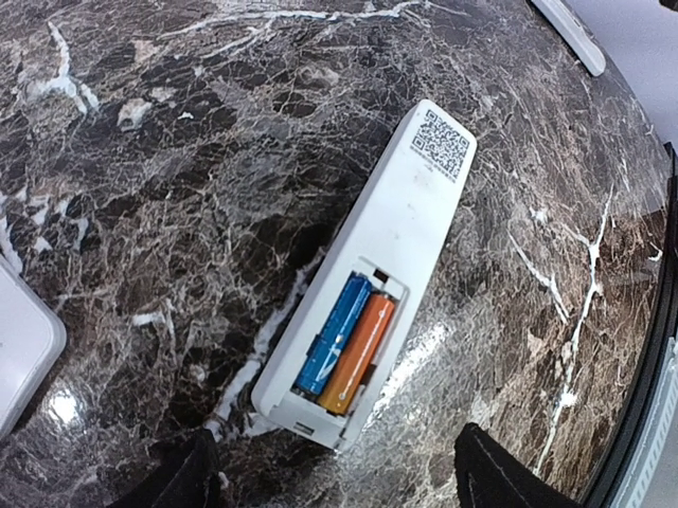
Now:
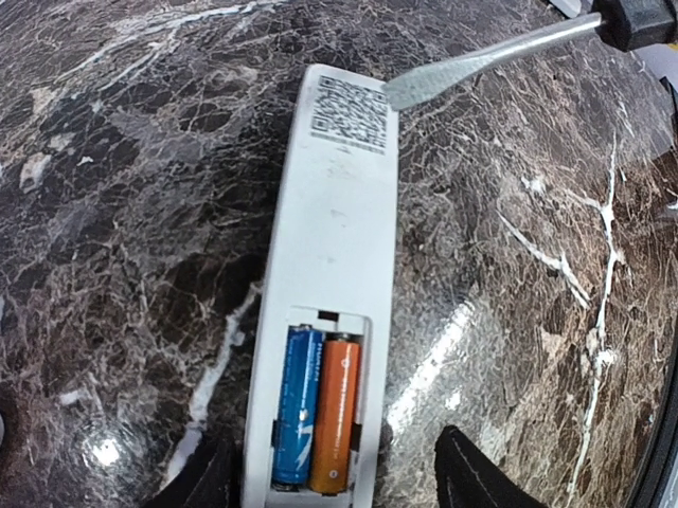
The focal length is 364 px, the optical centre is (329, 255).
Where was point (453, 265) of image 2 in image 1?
[469, 264]
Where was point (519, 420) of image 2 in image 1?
[502, 401]
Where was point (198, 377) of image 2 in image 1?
[266, 316]
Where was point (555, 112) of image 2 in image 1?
[565, 158]
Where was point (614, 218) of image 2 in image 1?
[599, 256]
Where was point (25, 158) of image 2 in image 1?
[125, 100]
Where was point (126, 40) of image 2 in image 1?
[227, 19]
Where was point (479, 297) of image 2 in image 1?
[485, 294]
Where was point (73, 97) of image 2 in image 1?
[176, 57]
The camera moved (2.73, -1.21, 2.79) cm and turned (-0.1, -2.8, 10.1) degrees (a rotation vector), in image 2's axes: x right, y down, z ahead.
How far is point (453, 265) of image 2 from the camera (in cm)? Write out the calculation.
In image 1: (469, 264)
Lens distortion: too large to triangulate
Depth by eye ≈ 13.5 cm
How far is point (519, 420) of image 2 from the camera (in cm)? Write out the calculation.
In image 1: (502, 401)
Lens distortion: too large to triangulate
Depth by eye ≈ 12.4 cm
